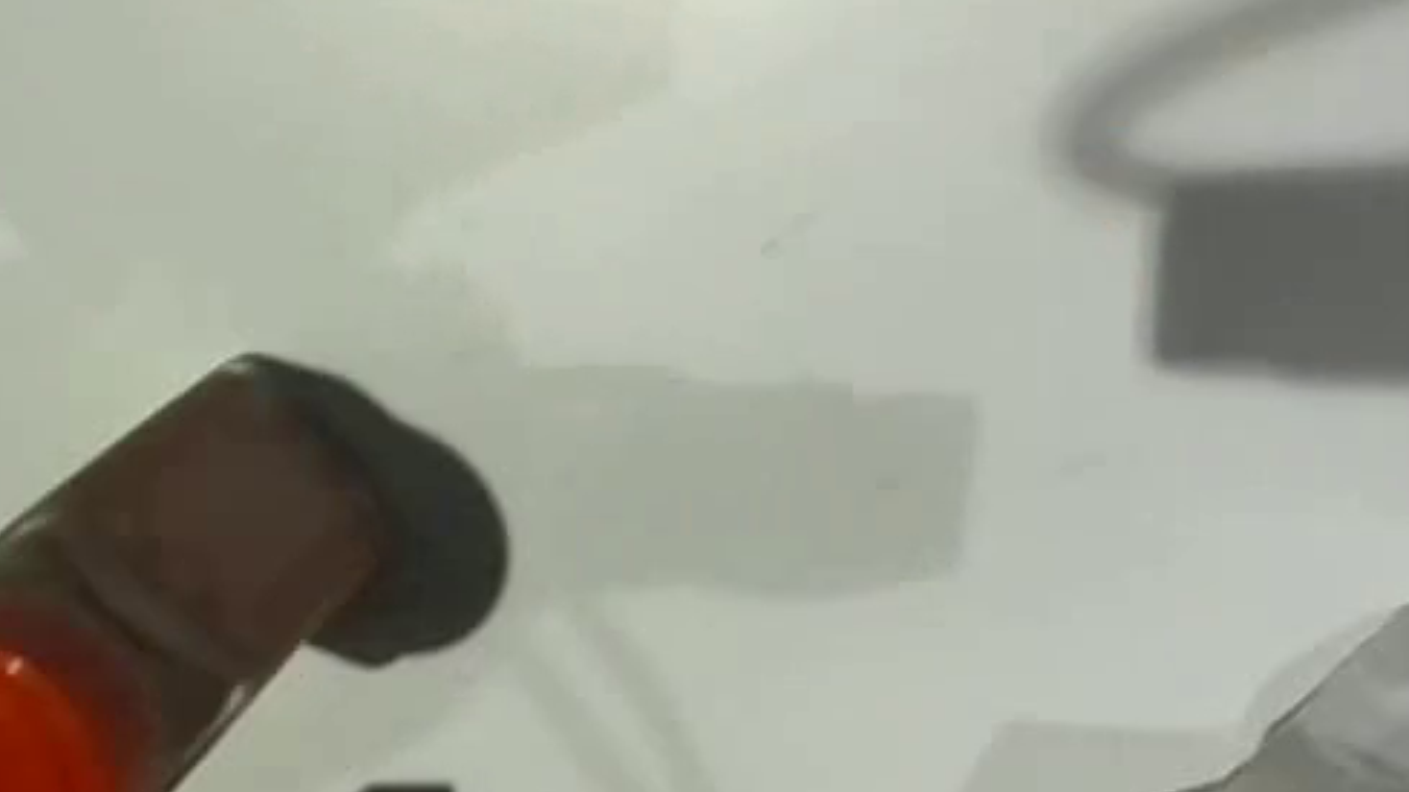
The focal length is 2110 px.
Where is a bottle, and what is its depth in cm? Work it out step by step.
Position in the image: (53, 692)
Edge pixels: (20, 519), (225, 725)
Size in pixels = √((225 - 20)² + (725 - 519)²) = 291 px
Real size ≈ 4.1 cm
Depth = focal length × real size / size in pixels = 2110 × 4.1 / 291 = 29.7 cm
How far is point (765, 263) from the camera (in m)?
0.339
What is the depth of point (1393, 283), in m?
0.318
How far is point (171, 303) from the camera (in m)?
0.367
